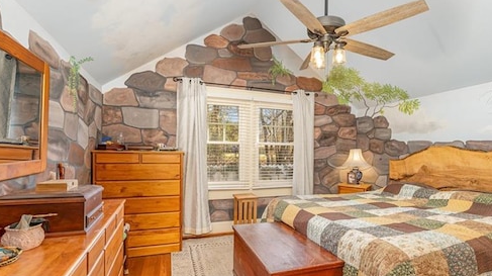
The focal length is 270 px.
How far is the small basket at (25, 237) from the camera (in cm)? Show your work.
Endpoints: (0, 240), (45, 236)
Actual size: about 20.0 cm
Apparent size = sqrt((45 - 0)^2 + (240 - 236)^2) = 45 px
Depth = focal length * actual size / apparent size = 270 * 20.0 / 45 = 120.0 cm
